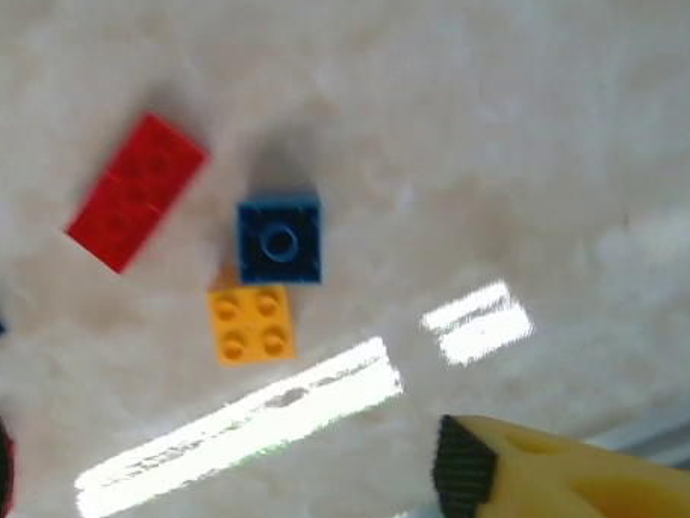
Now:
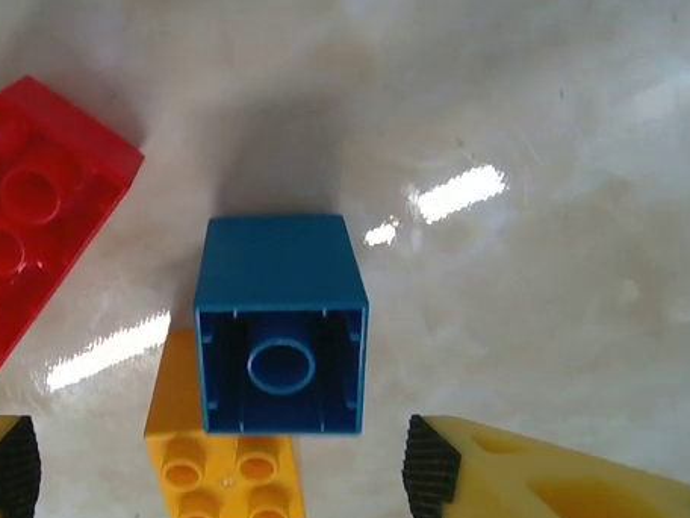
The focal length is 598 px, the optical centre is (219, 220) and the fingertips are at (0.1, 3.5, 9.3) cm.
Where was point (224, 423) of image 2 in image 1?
[249, 277]
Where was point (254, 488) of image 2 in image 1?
[266, 330]
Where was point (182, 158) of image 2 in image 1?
[231, 160]
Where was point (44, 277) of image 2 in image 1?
[157, 214]
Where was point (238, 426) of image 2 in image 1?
[257, 279]
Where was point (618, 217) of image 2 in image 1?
[473, 195]
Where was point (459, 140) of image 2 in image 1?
[379, 151]
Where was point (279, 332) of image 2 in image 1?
[279, 221]
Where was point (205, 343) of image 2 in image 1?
[242, 227]
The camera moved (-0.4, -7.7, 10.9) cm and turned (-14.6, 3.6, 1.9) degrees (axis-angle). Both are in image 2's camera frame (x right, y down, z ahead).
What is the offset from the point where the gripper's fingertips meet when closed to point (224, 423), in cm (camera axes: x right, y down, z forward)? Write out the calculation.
In image 1: (249, 277)
Lens distortion: small
Without the rotation = (249, 277) rotated by (14.6, -3.6, -1.9) degrees = (211, 123)
Disparity in y = 123 - 423 = -300 px
Pixels from centre = 123 - 220 = -97 px
Depth = (focal length · move down - pixels from centre · move ahead) / disparity = (598 · (-7.7) - (-97) · 10.9) / (-300) = (-4604.6 - (-1057.3)) / (-300) = -3547.3 / (-300) = 11.8 cm
Right of the camera = (x - centre x) · depth / focal length = (224 - 219) · 11.8 / 598 = 0.1 cm
Down from the camera = (y - centre y) · depth / focal length = (423 - 220) · 11.8 / 598 = 4.0 cm
From the fingertips = (right, down, depth) - fingertips = (0.1, 4.0, 11.8) - (0.1, 3.5, 9.3) = (0.0, 0.5, 2.5) cm
If I closed now, would that point be between the fingertips? no
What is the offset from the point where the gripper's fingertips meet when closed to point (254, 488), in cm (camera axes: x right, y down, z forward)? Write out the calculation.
In image 1: (266, 330)
Lens distortion: small
Without the rotation = (266, 330) rotated by (14.6, -3.6, -1.9) degrees = (229, 175)
Disparity in y = 175 - 488 = -313 px
Pixels from centre = 175 - 220 = -45 px
Depth = (focal length · move down - pixels from centre · move ahead) / disparity = (598 · (-7.7) - (-45) · 10.9) / (-313) = (-4604.6 - (-490.5)) / (-313) = -4114.1 / (-313) = 13.1 cm
Right of the camera = (x - centre x) · depth / focal length = (254 - 219) · 13.1 / 598 = 0.8 cm
Down from the camera = (y - centre y) · depth / focal length = (488 - 220) · 13.1 / 598 = 5.9 cm
From the fingertips = (right, down, depth) - fingertips = (0.8, 5.9, 13.1) - (0.1, 3.5, 9.3) = (0.7, 2.4, 3.8) cm
If I closed now, would that point be between the fingertips? no
